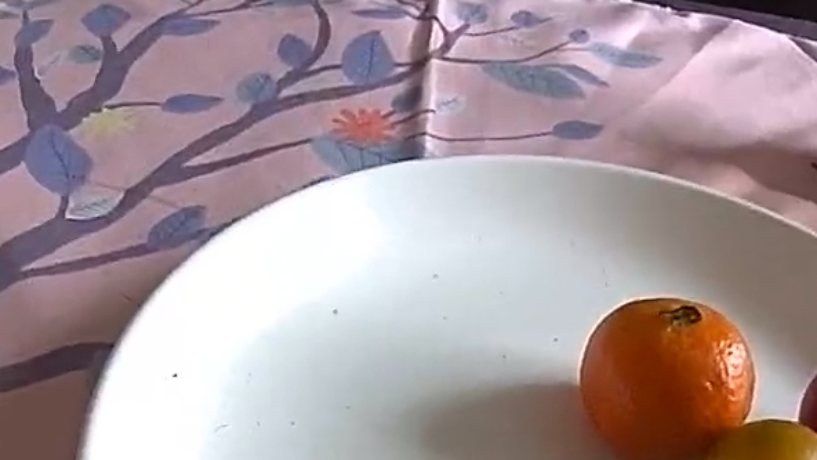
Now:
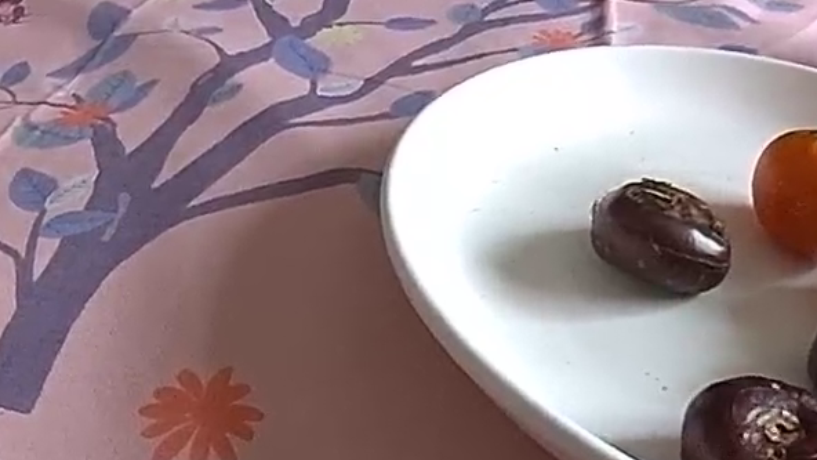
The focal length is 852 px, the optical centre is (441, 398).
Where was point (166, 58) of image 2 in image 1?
out of view
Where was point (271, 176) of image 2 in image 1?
out of view
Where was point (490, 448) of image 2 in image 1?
out of view
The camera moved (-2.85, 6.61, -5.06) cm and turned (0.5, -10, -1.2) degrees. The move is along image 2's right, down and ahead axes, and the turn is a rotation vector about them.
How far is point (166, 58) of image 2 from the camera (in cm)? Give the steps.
In image 1: out of view, so can't triangulate
Estimated depth ≈ 37.2 cm
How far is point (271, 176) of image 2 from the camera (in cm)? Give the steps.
In image 1: out of view, so can't triangulate
Estimated depth ≈ 28.9 cm
